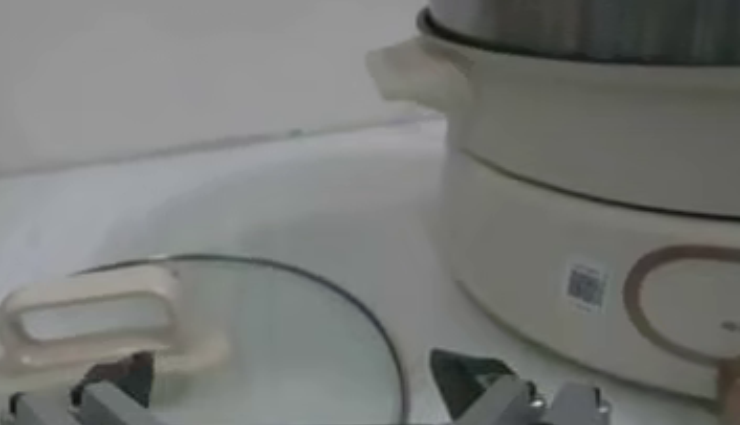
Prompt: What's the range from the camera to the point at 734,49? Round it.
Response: Approximately 24 cm.

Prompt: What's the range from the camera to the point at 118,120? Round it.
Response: Approximately 64 cm.

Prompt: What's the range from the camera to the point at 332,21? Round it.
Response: Approximately 64 cm.

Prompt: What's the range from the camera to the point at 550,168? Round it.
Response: Approximately 30 cm.

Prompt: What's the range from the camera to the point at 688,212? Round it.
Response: Approximately 28 cm.

